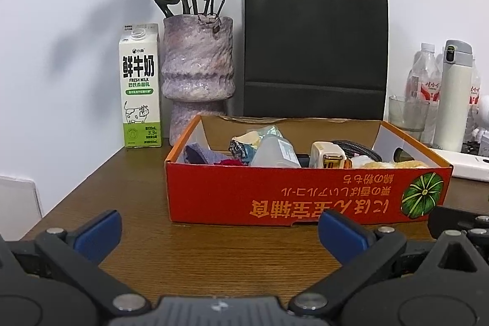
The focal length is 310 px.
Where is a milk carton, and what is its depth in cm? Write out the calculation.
Location: (140, 85)
Edge pixels: (138, 24), (141, 147)
Size in pixels = sqrt((141 - 138)^2 + (147 - 24)^2) = 123 px
True size ≈ 23.5 cm
Depth = focal length * true size / size in pixels = 310 * 23.5 / 123 = 59.2 cm
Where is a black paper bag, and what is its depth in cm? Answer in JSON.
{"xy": [314, 44], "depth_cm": 50.0}
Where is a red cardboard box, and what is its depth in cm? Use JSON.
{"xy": [307, 193], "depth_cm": 30.4}
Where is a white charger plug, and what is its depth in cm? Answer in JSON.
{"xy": [325, 155], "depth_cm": 34.9}
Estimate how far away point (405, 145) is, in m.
0.41
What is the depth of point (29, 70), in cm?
68.1
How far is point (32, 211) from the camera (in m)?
0.79
